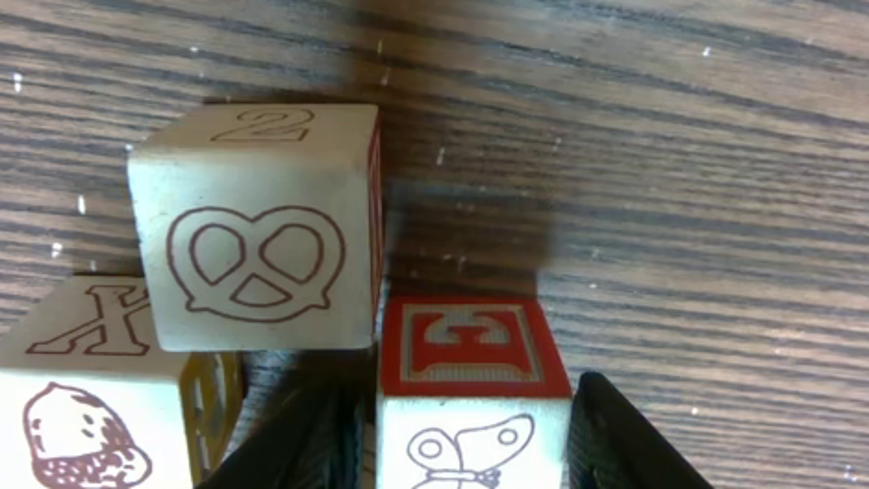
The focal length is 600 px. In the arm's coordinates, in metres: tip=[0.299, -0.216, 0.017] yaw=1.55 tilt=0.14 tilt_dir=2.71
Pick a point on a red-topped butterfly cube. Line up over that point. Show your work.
Red-topped butterfly cube: pixel (471, 425)
Going straight down, the gripper lands at: (438, 407)
Error right in the image ~ 0.005 m
Error up in the image ~ 0.001 m
Image right, in the arm's axes = (cos(yaw), sin(yaw)) = (cos(1.55), sin(1.55)) = (0.021, 1.000)
Image up, in the arm's axes = (-sin(yaw), cos(yaw)) = (-1.000, 0.021)
Move = error right * image right + error up * image up = 0.005 * (0.021, 1.000) + 0.001 * (-1.000, 0.021) = (-0.001, 0.005) m
Goal = tip + move = (0.299, -0.216) + (-0.001, 0.005) = (0.298, -0.211) m
Distance to move = sqrt((-0.001)**2 + 0.005**2) = 0.005 m
Lined up before the move (within 0.02 m)? 0.005 < 0.02, so yes
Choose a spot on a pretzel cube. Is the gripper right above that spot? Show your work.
Pretzel cube: pixel (258, 230)
Going straight down, the gripper lands at: (438, 407)
Error right in the image ~ -0.024 m
Error up in the image ~ 0.033 m
Image right, in the arm's axes = (cos(yaw), sin(yaw)) = (cos(1.55), sin(1.55)) = (0.021, 1.000)
Image up, in the arm's axes = (-sin(yaw), cos(yaw)) = (-1.000, 0.021)
Move = error right * image right + error up * image up = -0.024 * (0.021, 1.000) + 0.033 * (-1.000, 0.021) = (-0.034, -0.023) m
Goal = tip + move = (0.299, -0.216) + (-0.034, -0.023) = (0.265, -0.239) m
Distance to move = sqrt((-0.034)**2 + (-0.023)**2) = 0.041 m
Lined up (within 0.02 m)? 0.041 >= 0.02, so no
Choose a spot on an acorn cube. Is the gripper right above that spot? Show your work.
Acorn cube: pixel (82, 413)
Going straight down, the gripper lands at: (438, 407)
Error right in the image ~ -0.052 m
Error up in the image ~ 0.004 m
Image right, in the arm's axes = (cos(yaw), sin(yaw)) = (cos(1.55), sin(1.55)) = (0.021, 1.000)
Image up, in the arm's axes = (-sin(yaw), cos(yaw)) = (-1.000, 0.021)
Move = error right * image right + error up * image up = -0.052 * (0.021, 1.000) + 0.004 * (-1.000, 0.021) = (-0.005, -0.052) m
Goal = tip + move = (0.299, -0.216) + (-0.005, -0.052) = (0.294, -0.268) m
Distance to move = sqrt((-0.005)**2 + (-0.052)**2) = 0.052 m
Lined up (within 0.02 m)? 0.052 >= 0.02, so no
